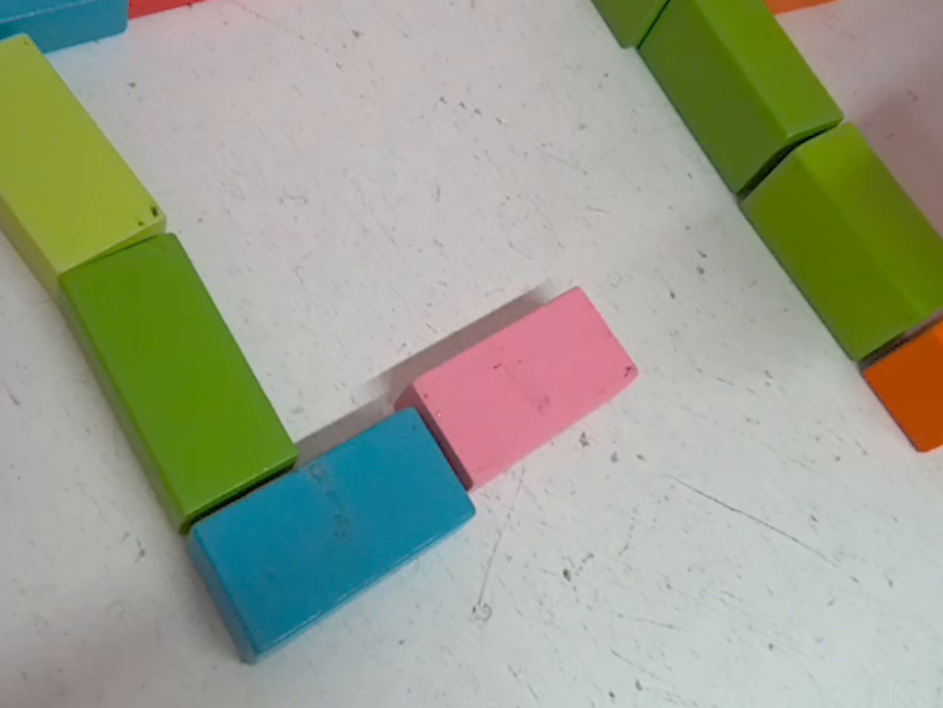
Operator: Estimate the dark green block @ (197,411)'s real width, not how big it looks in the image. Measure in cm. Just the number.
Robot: 2.9
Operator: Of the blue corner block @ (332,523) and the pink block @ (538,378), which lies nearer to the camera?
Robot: blue corner block
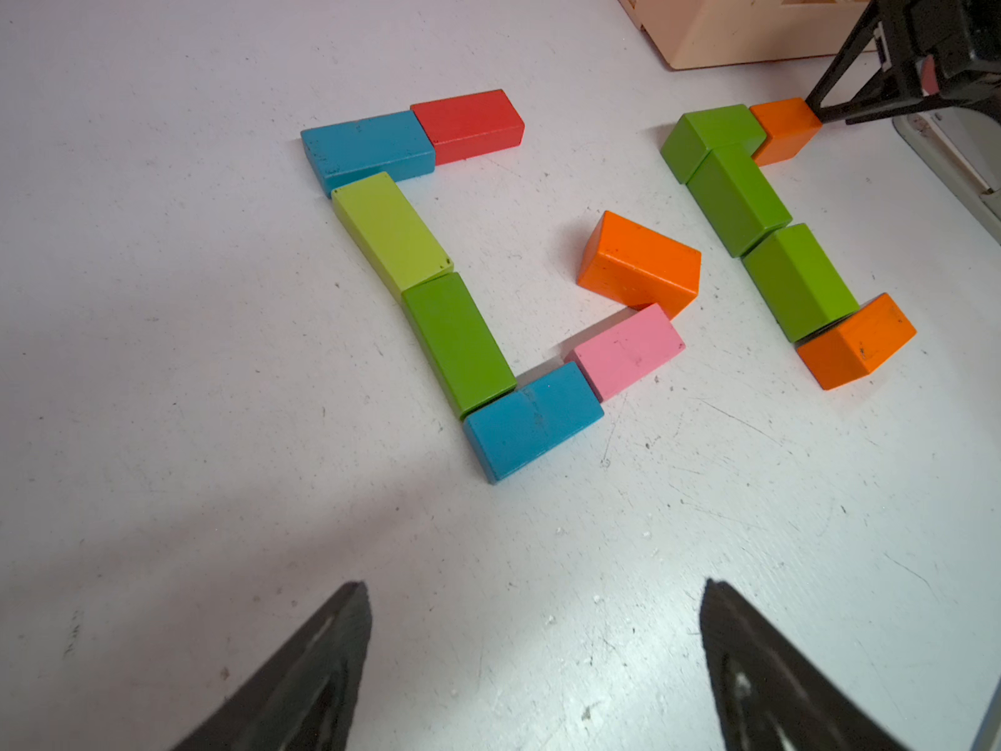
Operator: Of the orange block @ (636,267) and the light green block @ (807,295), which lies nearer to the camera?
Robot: orange block
